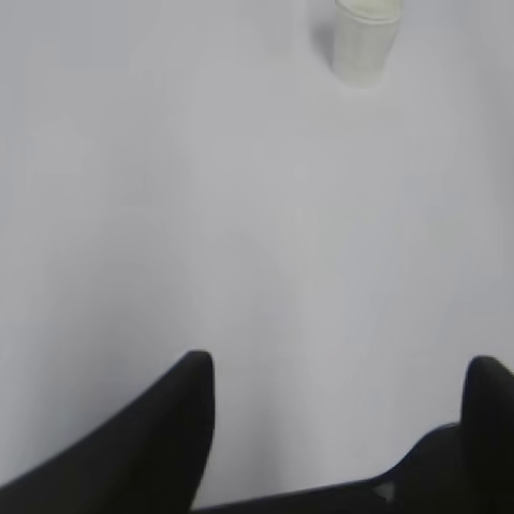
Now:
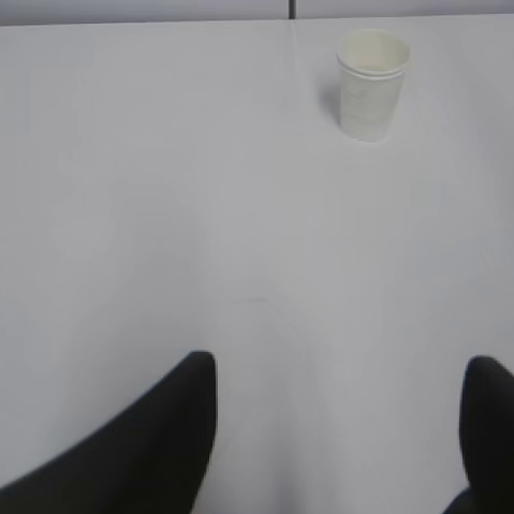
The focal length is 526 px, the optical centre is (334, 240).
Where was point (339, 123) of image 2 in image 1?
[331, 65]
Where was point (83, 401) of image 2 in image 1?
[72, 338]
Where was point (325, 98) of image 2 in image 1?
[319, 36]
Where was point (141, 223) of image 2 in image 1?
[127, 162]
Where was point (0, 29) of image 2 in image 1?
out of view
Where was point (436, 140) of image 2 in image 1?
[429, 89]
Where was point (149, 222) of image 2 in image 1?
[135, 161]
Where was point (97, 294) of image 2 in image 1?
[83, 233]
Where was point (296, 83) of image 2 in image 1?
[289, 17]
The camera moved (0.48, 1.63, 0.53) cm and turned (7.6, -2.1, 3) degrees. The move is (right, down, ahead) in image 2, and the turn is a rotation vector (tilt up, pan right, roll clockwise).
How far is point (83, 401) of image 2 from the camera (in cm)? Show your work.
Same point in image 1: (72, 338)
Lens distortion: small
Without the rotation = (72, 338) rotated by (-7.6, 2.1, -3) degrees = (94, 424)
Disparity in y = 424 - 401 = 23 px
Pixels from centre = 424 - 240 = 184 px
Depth = (focal length × move down - pixels from centre × move ahead) / disparity = (526 × 1.63 - 184 × 0.53) / 23 = (857.38 - 97.52) / 23 = 759.86 / 23 = 33.0 cm
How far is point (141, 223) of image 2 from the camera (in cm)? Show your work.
Same point in image 1: (127, 162)
Lens distortion: small
Without the rotation = (127, 162) rotated by (-7.6, 2.1, -3) degrees = (149, 243)
Disparity in y = 243 - 223 = 20 px
Pixels from centre = 243 - 240 = 3 px
Depth = (focal length × move down - pixels from centre × move ahead) / disparity = (526 × 1.63 - 3 × 0.53) / 20 = (857.38 - 1.59) / 20 = 855.79 / 20 = 42.8 cm
